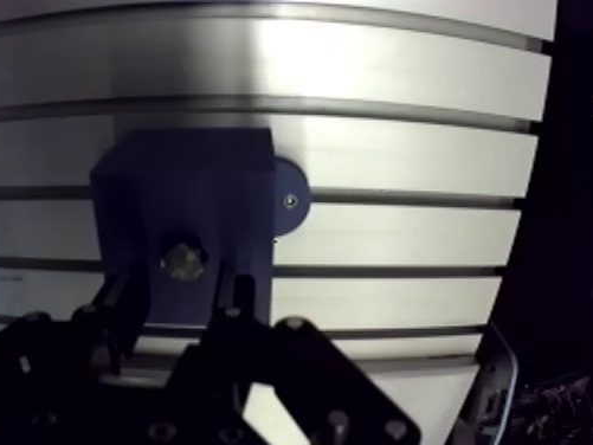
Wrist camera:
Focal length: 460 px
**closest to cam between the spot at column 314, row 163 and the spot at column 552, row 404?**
the spot at column 314, row 163

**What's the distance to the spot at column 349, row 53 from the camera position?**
8.7 inches

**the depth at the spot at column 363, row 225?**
10.4 inches

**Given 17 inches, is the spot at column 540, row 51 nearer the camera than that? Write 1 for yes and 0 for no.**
1

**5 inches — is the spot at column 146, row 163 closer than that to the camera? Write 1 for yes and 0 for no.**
0

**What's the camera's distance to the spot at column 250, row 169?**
6.6 inches

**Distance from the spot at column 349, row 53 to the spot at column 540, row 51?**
4.8 inches

